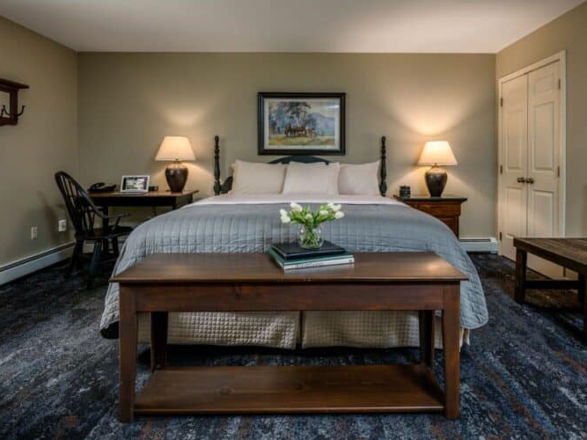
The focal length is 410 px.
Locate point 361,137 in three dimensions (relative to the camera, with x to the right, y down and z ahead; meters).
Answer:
(0.77, -0.93, 4.62)

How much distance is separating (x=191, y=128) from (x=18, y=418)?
11.5 ft

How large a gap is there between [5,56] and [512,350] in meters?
4.45

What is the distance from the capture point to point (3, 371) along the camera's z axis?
1.98 metres

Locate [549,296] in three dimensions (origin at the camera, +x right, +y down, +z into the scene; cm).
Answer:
(193, 57, 306)

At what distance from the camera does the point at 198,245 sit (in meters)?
2.16

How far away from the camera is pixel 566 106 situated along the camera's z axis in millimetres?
3350

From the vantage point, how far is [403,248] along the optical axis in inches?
83.5

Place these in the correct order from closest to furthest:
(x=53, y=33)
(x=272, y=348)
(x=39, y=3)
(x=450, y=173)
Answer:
(x=272, y=348) < (x=39, y=3) < (x=53, y=33) < (x=450, y=173)

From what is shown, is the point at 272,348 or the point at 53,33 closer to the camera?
the point at 272,348

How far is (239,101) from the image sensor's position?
181 inches

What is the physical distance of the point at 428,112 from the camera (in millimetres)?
4595

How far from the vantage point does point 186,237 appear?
7.12 feet

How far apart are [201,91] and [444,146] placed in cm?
272

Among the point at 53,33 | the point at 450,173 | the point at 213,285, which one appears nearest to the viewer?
the point at 213,285

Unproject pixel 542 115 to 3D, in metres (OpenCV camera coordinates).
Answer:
(2.25, -0.94, 3.68)

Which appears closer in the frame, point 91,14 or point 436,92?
point 91,14

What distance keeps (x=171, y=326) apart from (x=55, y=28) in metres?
3.29

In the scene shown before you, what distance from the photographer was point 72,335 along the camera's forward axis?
95.4 inches

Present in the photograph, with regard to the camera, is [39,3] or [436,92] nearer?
[39,3]

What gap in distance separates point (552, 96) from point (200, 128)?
3470mm

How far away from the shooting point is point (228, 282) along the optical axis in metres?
1.50

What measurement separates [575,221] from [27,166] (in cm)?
483
